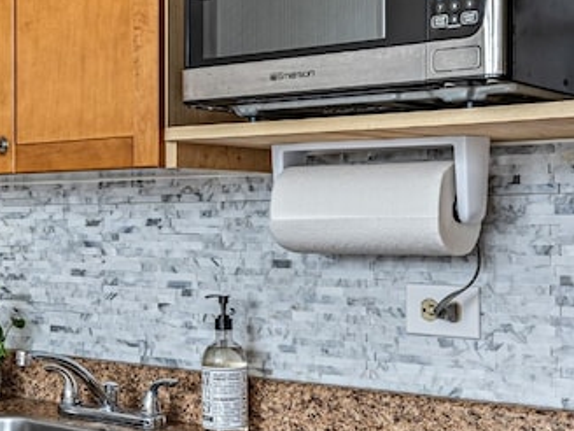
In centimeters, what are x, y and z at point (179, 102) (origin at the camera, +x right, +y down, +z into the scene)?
(-17, -18, 179)

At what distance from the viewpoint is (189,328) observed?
216cm

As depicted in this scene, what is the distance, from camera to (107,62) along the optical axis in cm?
184

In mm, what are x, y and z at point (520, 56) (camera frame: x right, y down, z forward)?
(292, -198, 1419)

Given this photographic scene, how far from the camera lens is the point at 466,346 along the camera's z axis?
1802 mm

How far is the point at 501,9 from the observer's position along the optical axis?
1.39m

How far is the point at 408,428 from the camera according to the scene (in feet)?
5.93

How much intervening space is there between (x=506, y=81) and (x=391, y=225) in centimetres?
37

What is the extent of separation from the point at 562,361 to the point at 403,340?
0.90 feet

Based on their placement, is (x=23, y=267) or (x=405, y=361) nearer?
(x=405, y=361)

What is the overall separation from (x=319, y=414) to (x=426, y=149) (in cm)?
49

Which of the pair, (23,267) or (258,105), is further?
(23,267)

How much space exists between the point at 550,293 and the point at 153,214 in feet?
2.76

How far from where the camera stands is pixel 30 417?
2.13 meters

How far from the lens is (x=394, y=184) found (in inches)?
67.2

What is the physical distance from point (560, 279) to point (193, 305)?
745 mm

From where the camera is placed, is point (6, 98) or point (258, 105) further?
point (6, 98)

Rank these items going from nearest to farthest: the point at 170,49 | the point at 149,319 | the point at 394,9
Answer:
the point at 394,9
the point at 170,49
the point at 149,319

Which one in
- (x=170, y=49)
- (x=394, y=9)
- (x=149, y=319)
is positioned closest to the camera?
(x=394, y=9)

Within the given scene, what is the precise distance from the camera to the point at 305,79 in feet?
5.17

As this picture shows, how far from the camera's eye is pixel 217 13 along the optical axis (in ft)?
5.58

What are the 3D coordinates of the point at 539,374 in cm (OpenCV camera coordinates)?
(39, 24, 172)

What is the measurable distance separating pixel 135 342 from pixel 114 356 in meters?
0.07
